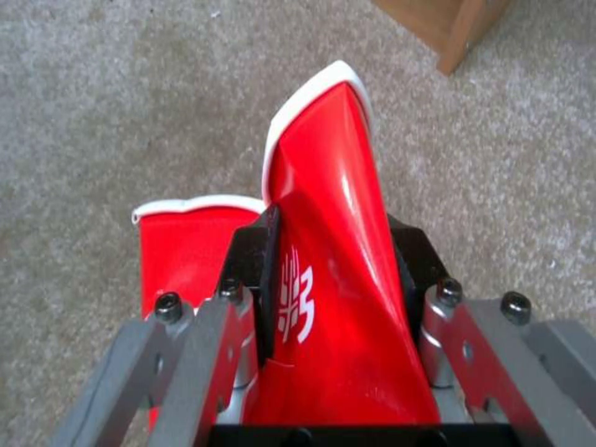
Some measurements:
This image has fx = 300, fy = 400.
Input: Report the depth value at the spot at <359, 65>.
Output: ~10.9 inches
